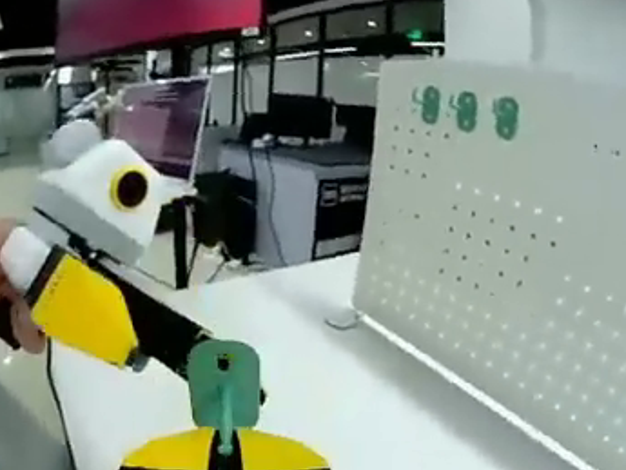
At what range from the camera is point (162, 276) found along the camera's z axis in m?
2.297

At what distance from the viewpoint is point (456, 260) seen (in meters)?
0.438

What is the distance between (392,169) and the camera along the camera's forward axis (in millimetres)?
498

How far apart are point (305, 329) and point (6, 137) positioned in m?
5.709

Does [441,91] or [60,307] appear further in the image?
[441,91]

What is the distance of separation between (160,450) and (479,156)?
413mm

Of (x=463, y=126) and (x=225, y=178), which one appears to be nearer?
(x=463, y=126)

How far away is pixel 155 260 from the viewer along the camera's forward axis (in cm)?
252.4

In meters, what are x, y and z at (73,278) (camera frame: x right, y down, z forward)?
(-0.080, 0.015, 0.111)

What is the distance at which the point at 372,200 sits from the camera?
0.534 metres

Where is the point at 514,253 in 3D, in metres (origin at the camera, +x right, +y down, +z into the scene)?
(0.221, 0.017, 0.375)

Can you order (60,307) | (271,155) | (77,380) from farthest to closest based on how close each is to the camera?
(271,155)
(77,380)
(60,307)

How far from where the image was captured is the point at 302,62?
4701 millimetres

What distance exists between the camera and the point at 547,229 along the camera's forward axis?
0.341 meters

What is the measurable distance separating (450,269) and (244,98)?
5.534 meters

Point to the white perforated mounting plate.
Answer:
(565, 293)

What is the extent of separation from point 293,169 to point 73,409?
2.220 m

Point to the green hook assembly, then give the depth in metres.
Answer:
(224, 387), 0.121 metres

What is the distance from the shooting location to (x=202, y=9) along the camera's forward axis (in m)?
0.581
